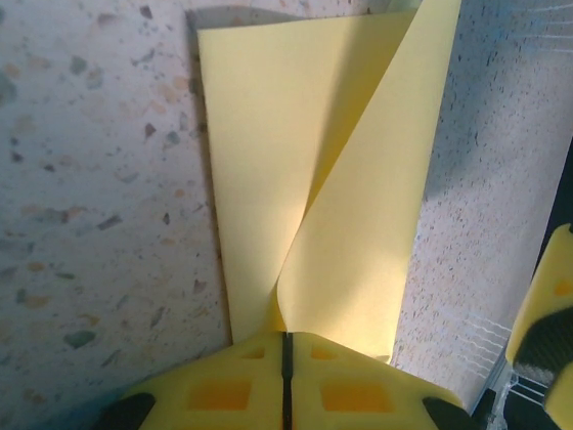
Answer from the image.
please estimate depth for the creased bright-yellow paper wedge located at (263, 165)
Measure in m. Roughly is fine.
0.07
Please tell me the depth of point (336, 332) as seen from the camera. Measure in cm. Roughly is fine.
11
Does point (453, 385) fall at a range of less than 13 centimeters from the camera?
nope
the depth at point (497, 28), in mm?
161
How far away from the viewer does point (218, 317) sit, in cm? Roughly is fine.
8
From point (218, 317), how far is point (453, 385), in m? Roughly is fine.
0.28
